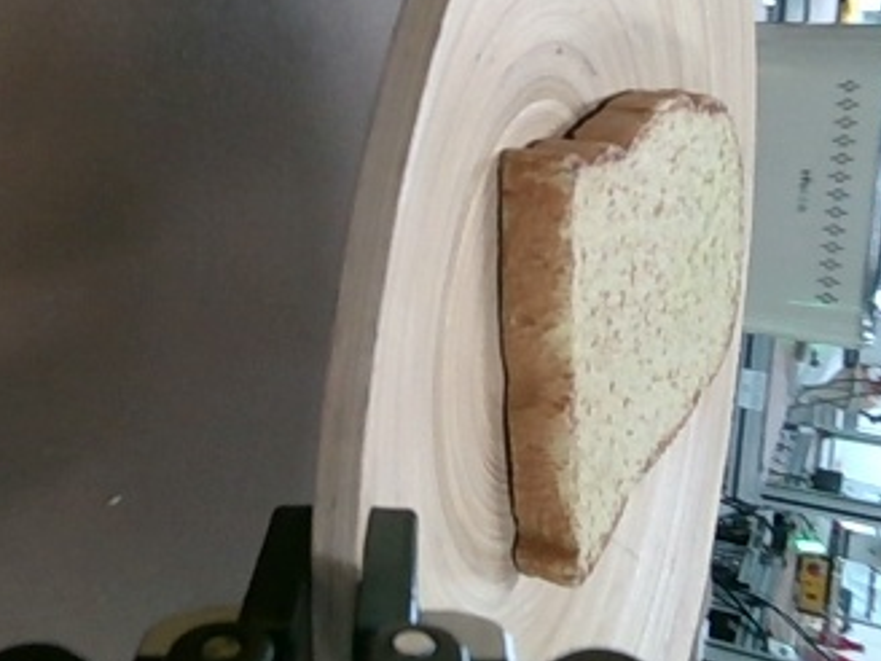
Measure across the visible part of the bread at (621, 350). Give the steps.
Actual size ≈ 10.7 cm
Edges: (621, 95), (621, 511)
Size in the image = 511 - 95 = 416 px
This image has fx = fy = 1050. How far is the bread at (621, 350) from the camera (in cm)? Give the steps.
Distance from the camera = focal length · actual size / size in the image = 1050 · 10.7 / 416 = 27.0 cm
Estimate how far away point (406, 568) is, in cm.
14.1
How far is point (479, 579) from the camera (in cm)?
23.7
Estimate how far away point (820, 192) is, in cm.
76.8
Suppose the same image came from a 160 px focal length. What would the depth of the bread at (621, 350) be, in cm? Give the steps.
Distance from the camera = focal length · actual size / size in the image = 160 · 10.7 / 416 = 4.1 cm
